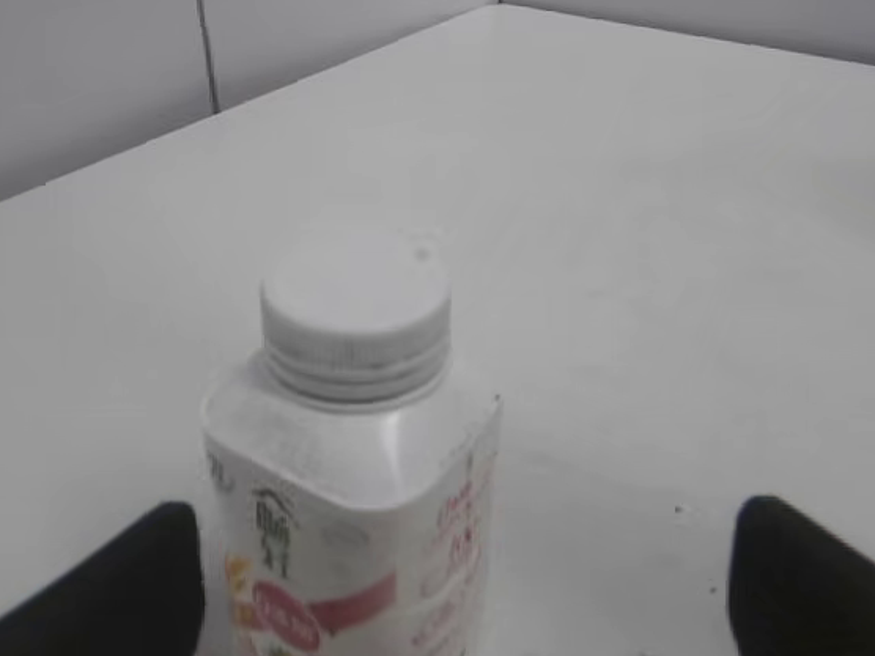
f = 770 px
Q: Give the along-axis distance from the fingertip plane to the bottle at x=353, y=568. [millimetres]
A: 35 mm
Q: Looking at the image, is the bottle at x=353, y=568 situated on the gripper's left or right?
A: left
